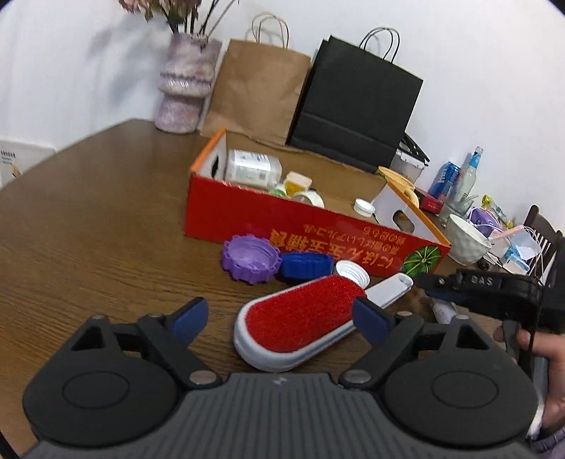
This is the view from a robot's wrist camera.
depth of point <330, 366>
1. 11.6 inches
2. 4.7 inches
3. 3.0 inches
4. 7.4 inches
4.
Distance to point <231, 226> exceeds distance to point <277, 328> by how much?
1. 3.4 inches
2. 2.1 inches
1.
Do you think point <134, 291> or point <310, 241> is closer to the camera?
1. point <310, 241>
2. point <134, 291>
2.
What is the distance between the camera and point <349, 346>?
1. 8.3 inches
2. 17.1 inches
1.
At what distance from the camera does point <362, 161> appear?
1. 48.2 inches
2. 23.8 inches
2.
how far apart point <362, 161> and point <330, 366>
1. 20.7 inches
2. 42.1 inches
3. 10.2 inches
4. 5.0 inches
1.
